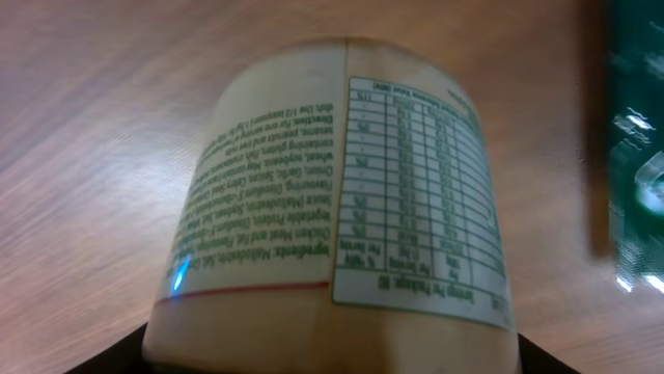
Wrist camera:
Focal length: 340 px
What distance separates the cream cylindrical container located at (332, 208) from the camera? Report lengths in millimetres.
That's 61 millimetres.
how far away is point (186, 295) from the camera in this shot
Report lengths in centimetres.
That's 6.3 centimetres.
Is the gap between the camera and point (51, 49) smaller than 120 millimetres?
no
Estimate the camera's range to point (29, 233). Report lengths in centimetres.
Looks like 26.2 centimetres.
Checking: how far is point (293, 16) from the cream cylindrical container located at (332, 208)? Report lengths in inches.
6.2 inches or so.
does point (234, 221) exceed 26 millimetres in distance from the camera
yes
